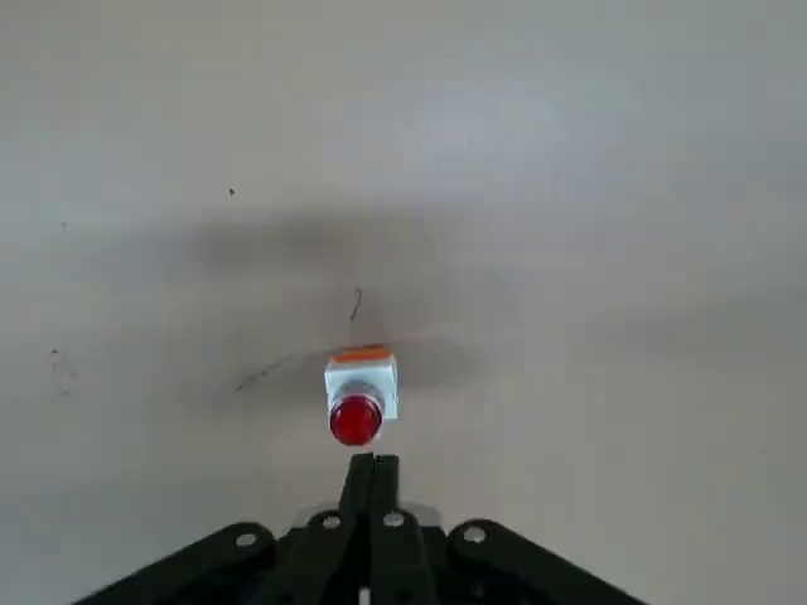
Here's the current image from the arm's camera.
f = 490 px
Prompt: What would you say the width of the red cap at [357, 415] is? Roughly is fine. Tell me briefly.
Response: Around 2 cm, I'd say.

